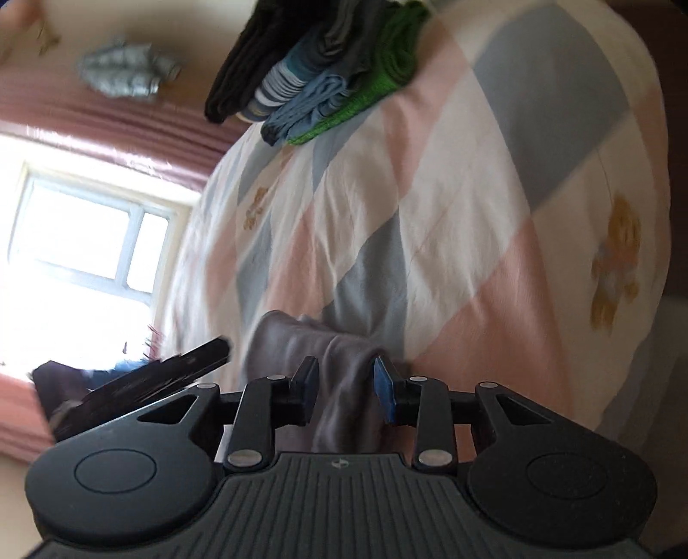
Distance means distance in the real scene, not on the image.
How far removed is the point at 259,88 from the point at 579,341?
44.0 cm

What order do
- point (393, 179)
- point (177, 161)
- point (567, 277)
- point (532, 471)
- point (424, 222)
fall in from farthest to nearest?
point (177, 161)
point (393, 179)
point (424, 222)
point (567, 277)
point (532, 471)

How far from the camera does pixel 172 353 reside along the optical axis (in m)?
1.179

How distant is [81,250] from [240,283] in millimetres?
2543

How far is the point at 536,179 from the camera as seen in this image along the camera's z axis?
6.23 inches

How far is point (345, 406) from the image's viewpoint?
15.4 cm

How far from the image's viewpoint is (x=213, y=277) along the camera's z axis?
62.5 cm

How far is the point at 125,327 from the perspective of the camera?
7.534 feet

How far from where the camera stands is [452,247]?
211 mm

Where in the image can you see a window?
[86, 245]

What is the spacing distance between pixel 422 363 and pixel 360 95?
0.311 meters

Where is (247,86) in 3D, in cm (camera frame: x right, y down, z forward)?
(-12.5, -27.5, 35.7)

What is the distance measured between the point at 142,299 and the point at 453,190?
2.847m

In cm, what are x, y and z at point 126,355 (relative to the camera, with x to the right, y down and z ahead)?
(-171.1, 50.6, 213.2)

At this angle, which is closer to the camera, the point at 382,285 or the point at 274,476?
the point at 274,476

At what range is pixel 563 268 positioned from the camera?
0.150 meters

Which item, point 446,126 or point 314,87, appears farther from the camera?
point 314,87

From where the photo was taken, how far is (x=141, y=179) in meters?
1.869
